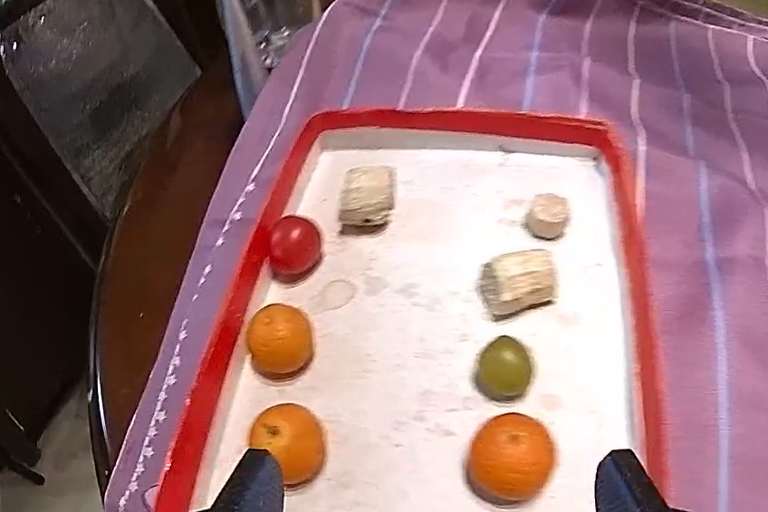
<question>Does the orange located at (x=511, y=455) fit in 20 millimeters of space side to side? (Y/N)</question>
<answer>N</answer>
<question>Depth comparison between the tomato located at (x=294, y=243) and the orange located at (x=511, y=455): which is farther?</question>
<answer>The tomato</answer>
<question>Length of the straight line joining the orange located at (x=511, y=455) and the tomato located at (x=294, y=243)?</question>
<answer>16 centimeters</answer>
